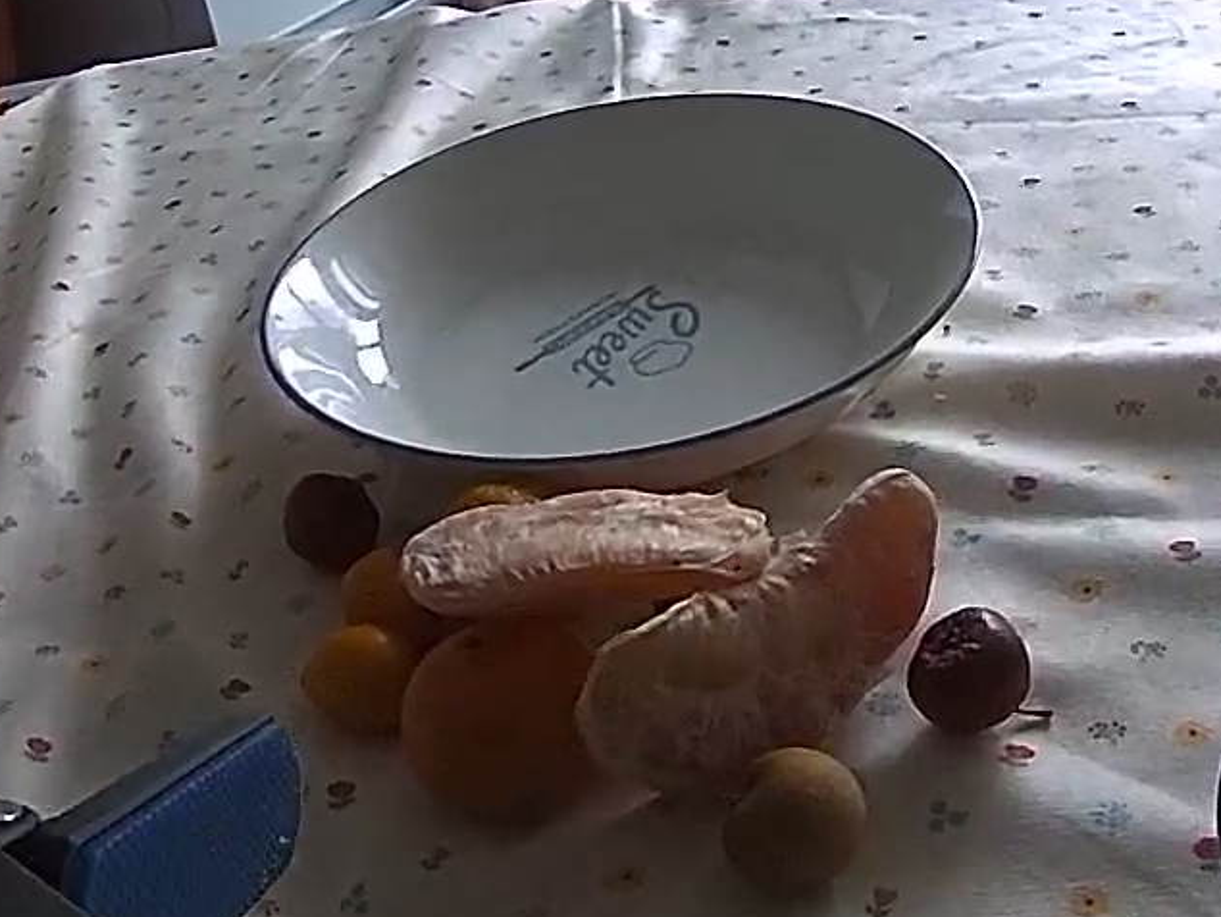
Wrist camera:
Input: Going by the photo, to move the dark red fruit at 973,667 to where the white bowl at 621,307 is, would you go right or left?
Output: Left.
Input: To be at the white bowl at 621,307, must the dark red fruit at 973,667 go farther from the camera or closer to it?
Output: Farther.
Input: The white bowl at 621,307 is fixed. To meet it, should the greenish round fruit at 794,817 go farther from the camera or closer to the camera? Reply with one of those two words.
Output: Farther.
Input: is the dark red fruit at 973,667 too wide for a gripper opening of 4 centimeters? Reply YES or NO.
Output: NO.
Input: Direction in the image for moving the dark red fruit at 973,667 to the greenish round fruit at 794,817? Answer up or down.
Output: Down.
Input: To head to the greenish round fruit at 794,817, should the white bowl at 621,307 move down or up in the image?
Output: Down.
Input: Identify the direction, left or right, in which the greenish round fruit at 794,817 must move to be horizontally centred in the picture.
Output: Left.
